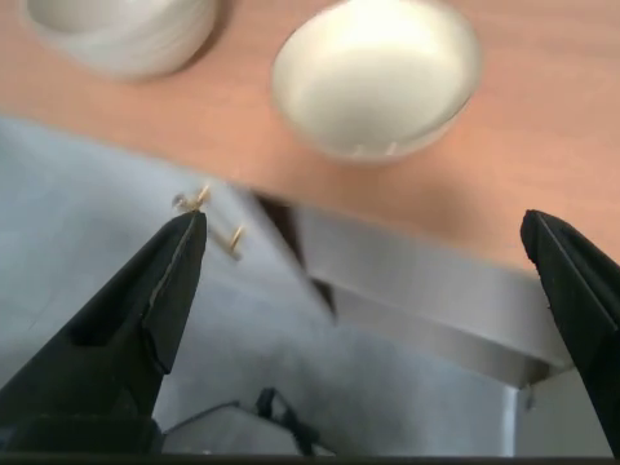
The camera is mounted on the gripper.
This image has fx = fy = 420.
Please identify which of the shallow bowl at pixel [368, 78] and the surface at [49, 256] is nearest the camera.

shallow bowl at pixel [368, 78]

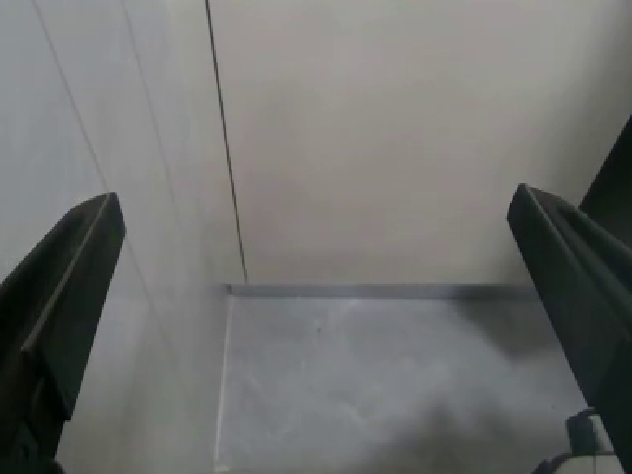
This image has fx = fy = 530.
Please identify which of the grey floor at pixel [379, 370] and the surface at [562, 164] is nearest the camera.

surface at [562, 164]

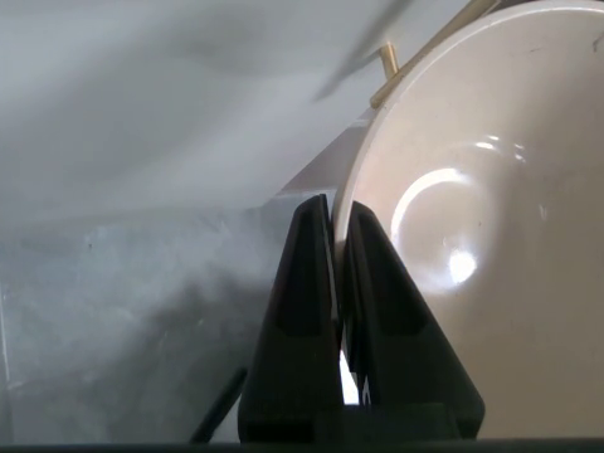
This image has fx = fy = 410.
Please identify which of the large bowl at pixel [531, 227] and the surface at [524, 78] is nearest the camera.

surface at [524, 78]

